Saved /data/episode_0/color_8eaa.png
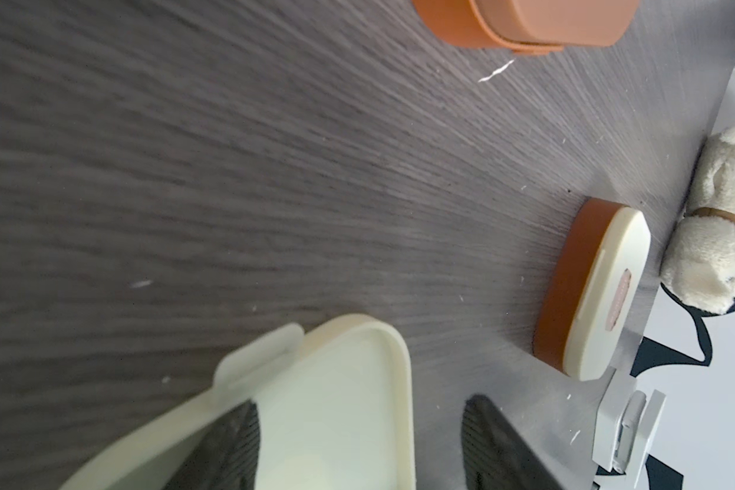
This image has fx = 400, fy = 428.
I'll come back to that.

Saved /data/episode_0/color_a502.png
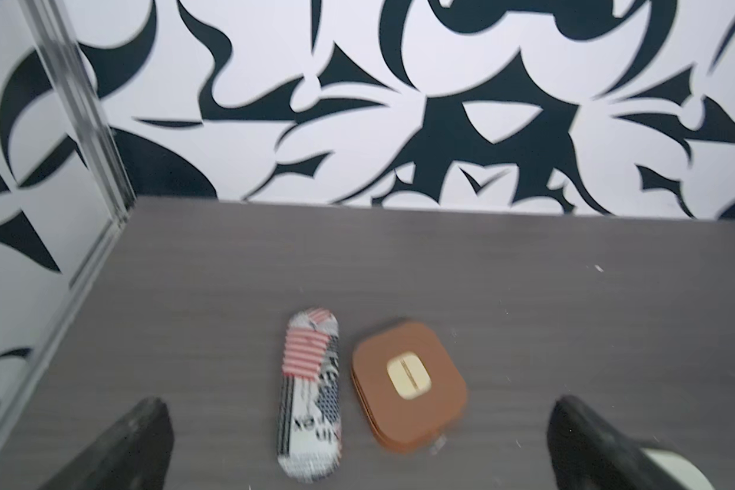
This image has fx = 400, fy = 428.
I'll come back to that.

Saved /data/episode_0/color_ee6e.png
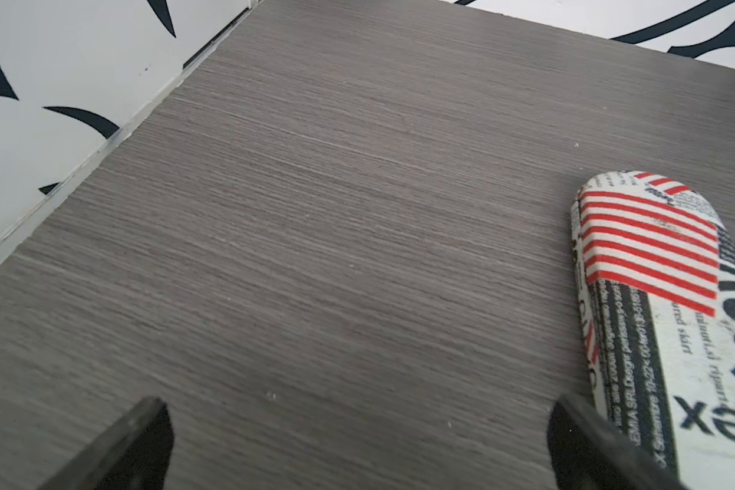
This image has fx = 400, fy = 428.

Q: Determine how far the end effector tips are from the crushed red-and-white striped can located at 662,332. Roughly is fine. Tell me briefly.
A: 136 mm from the fingertips.
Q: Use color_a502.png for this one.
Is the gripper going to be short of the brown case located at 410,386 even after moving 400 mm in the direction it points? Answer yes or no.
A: No.
